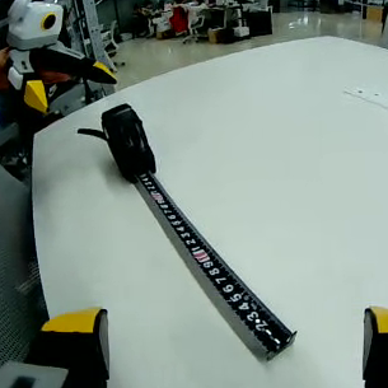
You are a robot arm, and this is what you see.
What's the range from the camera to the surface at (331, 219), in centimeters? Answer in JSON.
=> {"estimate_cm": 23.4}
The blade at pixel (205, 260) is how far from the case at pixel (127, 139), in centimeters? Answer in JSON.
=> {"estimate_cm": 17.6}
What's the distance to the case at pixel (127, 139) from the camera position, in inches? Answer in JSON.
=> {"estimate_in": 12.4}
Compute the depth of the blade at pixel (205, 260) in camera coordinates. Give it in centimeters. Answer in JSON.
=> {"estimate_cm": 22.1}
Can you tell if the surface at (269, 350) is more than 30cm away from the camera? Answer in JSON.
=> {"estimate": false}
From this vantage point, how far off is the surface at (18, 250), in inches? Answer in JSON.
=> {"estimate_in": 11.3}
